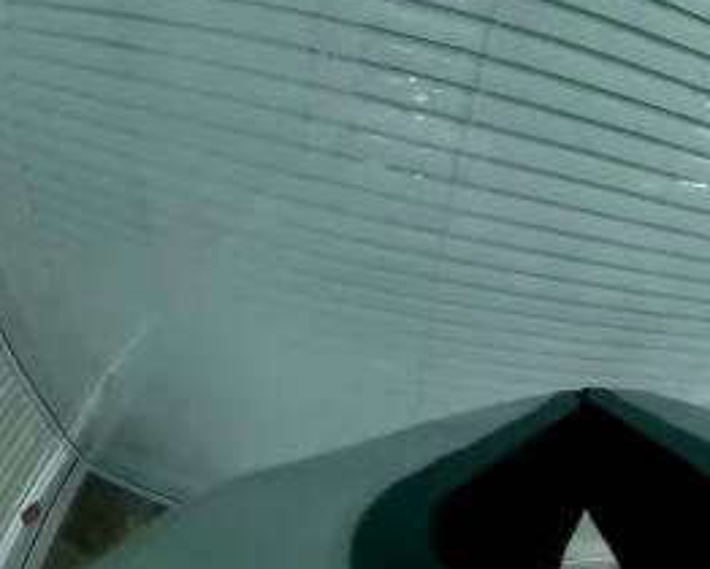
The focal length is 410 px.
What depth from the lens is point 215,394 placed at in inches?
21.31

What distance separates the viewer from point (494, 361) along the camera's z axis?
38.7 cm

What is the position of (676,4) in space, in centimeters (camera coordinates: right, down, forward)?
(17.9, -17.4, 15.6)

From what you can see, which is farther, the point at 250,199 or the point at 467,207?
the point at 250,199

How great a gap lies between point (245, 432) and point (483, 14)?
0.557 meters

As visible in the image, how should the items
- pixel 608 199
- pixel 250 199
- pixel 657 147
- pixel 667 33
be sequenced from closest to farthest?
pixel 667 33 < pixel 657 147 < pixel 608 199 < pixel 250 199

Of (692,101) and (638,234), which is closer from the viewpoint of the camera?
(692,101)

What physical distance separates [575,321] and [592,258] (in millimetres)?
71

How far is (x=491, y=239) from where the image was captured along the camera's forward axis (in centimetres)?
30.3

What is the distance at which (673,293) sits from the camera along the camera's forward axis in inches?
11.24

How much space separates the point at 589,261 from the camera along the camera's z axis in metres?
0.290

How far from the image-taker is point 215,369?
507 mm

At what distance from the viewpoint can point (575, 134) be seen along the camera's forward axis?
232 millimetres

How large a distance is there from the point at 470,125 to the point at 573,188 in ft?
0.291

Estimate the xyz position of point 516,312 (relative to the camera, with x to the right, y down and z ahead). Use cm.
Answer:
(13.5, 2.9, 34.3)

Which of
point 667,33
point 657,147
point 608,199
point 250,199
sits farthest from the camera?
point 250,199

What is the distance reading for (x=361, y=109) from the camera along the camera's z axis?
0.895 ft

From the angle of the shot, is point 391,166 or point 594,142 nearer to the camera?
point 594,142

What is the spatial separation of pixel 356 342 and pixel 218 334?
14.8 cm

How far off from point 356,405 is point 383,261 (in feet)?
0.671

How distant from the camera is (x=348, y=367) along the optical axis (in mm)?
441

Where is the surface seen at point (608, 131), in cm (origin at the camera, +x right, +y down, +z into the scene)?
(16.2, -10.2, 22.3)

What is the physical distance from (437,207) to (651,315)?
0.223 m
